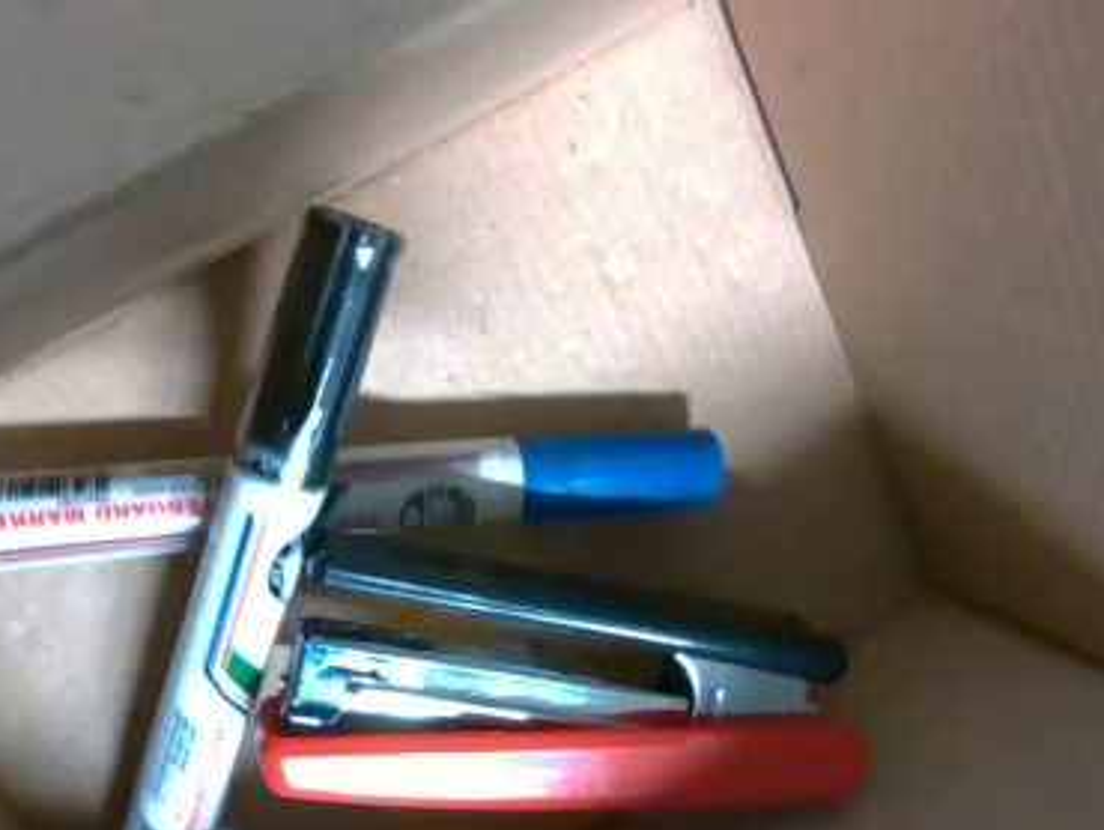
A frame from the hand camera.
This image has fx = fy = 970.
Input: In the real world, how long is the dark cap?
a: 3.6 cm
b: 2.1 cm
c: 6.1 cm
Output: a
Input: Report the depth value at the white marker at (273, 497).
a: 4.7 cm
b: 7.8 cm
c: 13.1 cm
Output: c
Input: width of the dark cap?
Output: 1.3 cm
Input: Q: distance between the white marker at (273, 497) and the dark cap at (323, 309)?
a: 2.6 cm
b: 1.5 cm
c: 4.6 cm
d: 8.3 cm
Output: a
